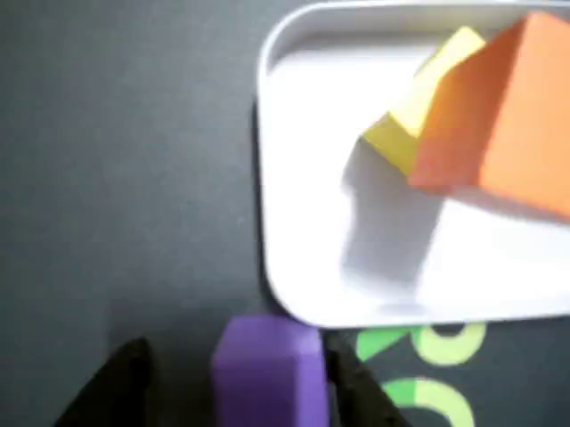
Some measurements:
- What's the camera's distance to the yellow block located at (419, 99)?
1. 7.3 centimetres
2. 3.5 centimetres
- 1
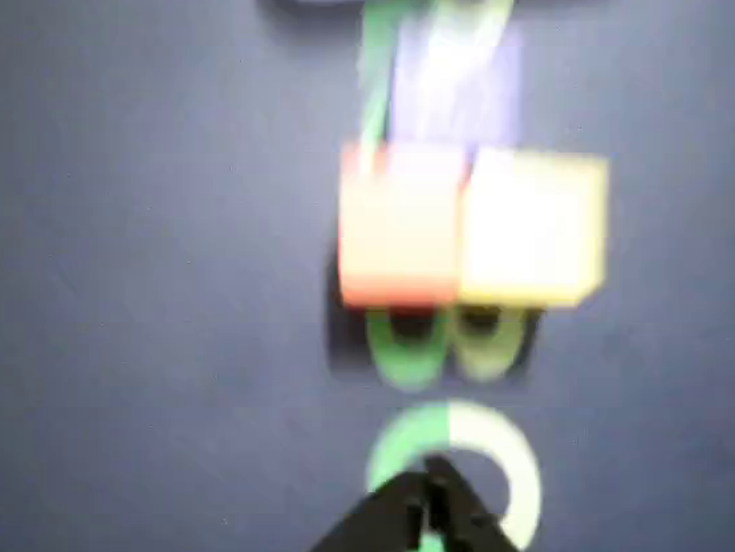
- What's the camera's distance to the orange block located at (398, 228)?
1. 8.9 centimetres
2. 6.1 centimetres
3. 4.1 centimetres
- 1
